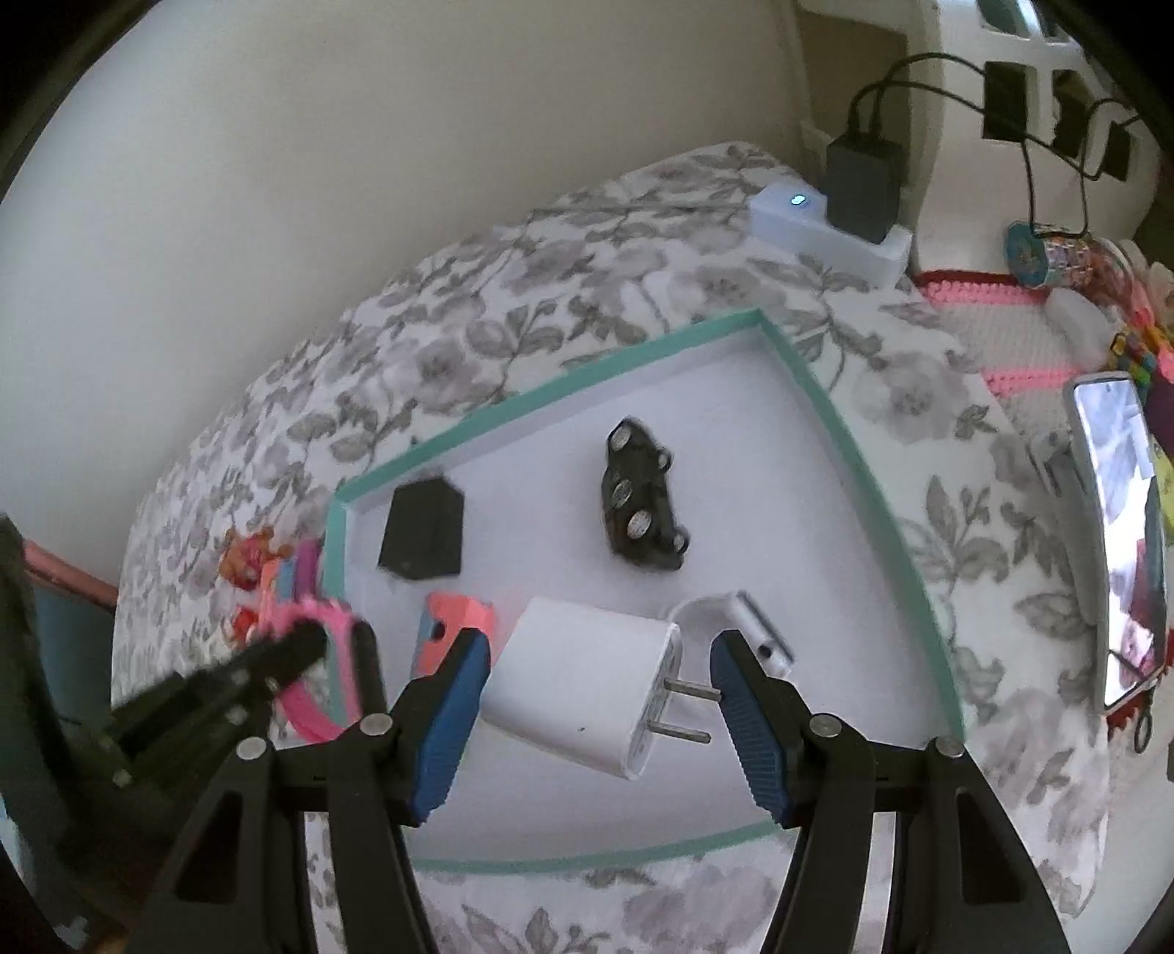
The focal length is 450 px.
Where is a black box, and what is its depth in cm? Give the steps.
Pixel: (425, 518)
Edges: (419, 580), (423, 479)
Size in pixels = sqrt((423 - 419)^2 + (580 - 479)^2) = 101 px
Real size ≈ 5.6 cm
Distance = focal length * real size / size in pixels = 450 * 5.6 / 101 = 25.0 cm
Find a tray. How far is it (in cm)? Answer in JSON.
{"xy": [780, 505], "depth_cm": 19.9}
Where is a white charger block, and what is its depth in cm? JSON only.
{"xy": [577, 680], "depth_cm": 10.5}
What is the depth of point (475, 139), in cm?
32.9
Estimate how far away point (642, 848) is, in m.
0.16
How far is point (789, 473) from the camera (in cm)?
20.3
